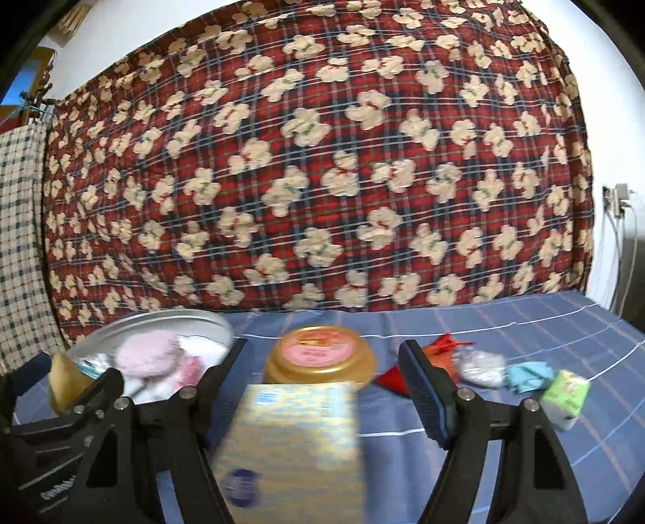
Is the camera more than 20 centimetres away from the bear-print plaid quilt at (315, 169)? Yep
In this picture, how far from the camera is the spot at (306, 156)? 37 centimetres
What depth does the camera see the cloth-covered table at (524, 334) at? 30 centimetres
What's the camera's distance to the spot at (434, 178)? 38 centimetres
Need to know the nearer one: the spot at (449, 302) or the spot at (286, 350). The spot at (286, 350)
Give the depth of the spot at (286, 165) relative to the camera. 37 centimetres
